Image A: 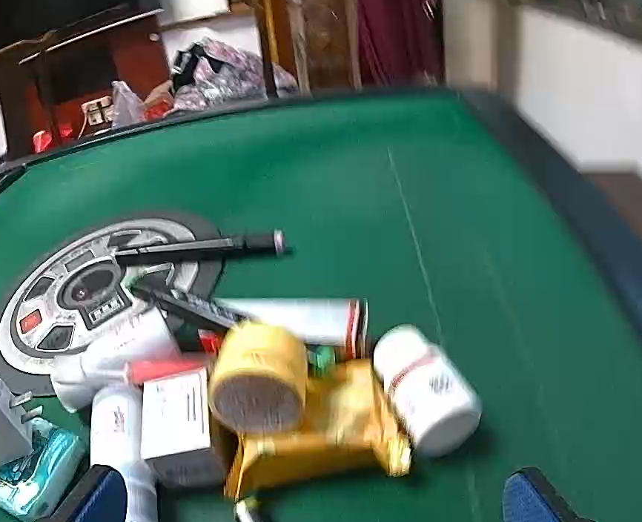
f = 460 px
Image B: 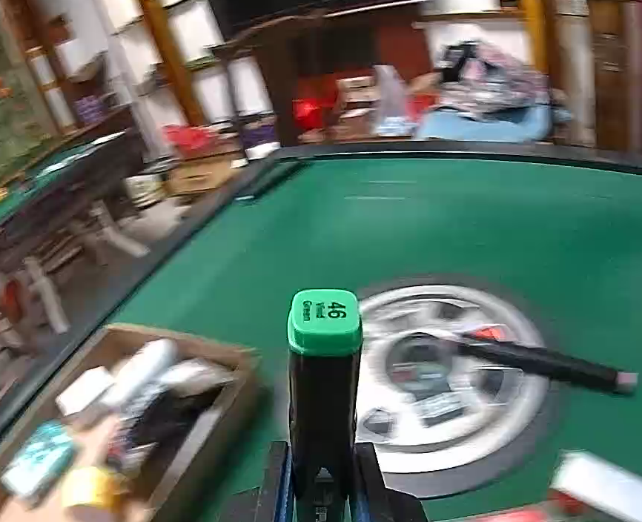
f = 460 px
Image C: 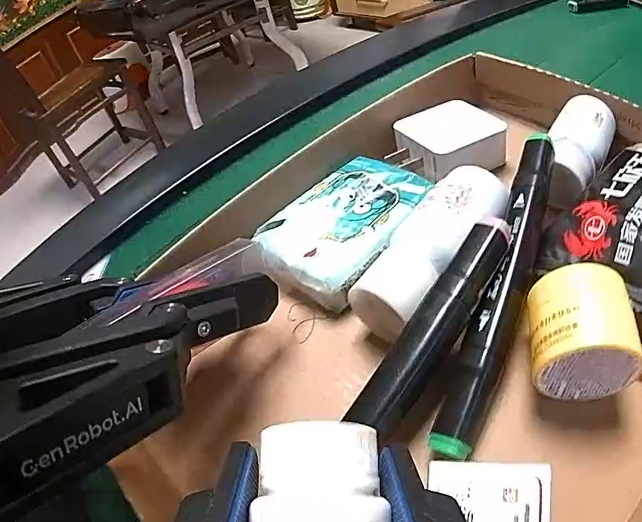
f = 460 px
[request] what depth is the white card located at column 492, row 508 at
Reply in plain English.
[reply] About 0.093 m.
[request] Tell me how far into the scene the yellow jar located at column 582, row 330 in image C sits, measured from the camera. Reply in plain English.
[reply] About 0.118 m from the camera.
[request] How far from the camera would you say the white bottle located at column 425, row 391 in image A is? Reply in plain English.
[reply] The camera is 0.187 m from the white bottle located at column 425, row 391 in image A.
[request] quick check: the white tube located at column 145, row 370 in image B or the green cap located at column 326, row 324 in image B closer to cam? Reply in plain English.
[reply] The green cap, I think.
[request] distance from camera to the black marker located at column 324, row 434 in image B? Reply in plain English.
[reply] It's roughly 0.091 m from the lens.
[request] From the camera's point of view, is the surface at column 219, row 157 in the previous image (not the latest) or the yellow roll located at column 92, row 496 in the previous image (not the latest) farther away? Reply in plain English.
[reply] The surface at column 219, row 157 in the previous image (not the latest) is further.
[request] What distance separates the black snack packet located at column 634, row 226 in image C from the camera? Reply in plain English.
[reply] I'd say 0.143 m.
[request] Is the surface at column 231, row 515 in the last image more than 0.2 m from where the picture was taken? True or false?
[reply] false
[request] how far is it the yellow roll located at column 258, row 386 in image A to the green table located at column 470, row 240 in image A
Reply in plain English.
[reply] 0.223 m or so.
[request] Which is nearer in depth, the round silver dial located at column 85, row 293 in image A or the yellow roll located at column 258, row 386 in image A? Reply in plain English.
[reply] The yellow roll, by the look of it.
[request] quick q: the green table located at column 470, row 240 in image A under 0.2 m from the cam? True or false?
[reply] false
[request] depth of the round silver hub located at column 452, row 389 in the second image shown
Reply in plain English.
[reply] About 0.308 m from the camera.
